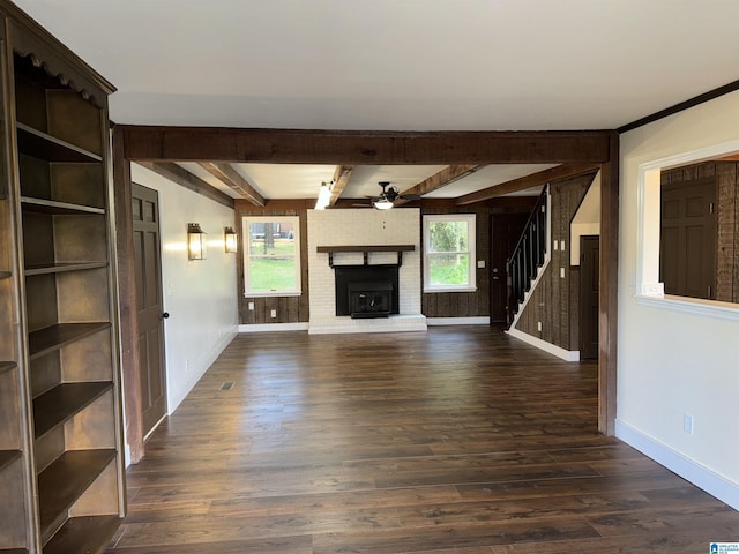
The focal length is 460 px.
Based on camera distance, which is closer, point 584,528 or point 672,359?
point 584,528

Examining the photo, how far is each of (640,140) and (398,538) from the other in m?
3.03

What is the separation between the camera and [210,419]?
4.10 meters

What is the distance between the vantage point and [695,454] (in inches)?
114

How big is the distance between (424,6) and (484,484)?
2667 mm

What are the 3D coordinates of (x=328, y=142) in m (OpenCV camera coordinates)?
(-0.29, -0.96, 3.32)

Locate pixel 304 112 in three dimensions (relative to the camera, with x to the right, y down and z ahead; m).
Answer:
(-0.40, -1.02, 2.88)

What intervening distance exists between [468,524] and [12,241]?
2457 mm

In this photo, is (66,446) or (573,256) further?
(573,256)

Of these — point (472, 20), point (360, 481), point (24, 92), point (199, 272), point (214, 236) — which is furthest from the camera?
point (214, 236)

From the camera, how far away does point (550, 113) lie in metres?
3.00

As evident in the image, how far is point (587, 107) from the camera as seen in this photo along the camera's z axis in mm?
2896

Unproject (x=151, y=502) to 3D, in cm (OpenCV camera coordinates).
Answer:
(-130, 135, 277)

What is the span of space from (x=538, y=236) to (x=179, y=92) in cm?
562

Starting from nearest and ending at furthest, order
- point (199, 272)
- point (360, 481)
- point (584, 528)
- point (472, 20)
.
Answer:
point (472, 20)
point (584, 528)
point (360, 481)
point (199, 272)

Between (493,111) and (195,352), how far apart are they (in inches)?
161

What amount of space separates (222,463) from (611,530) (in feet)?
8.03

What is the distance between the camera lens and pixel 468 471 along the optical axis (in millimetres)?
3104

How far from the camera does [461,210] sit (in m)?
8.66

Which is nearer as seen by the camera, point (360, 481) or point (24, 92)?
point (24, 92)

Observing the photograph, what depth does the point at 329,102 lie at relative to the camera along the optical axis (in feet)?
8.80

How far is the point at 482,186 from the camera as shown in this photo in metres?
6.76

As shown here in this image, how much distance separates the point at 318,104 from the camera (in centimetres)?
272
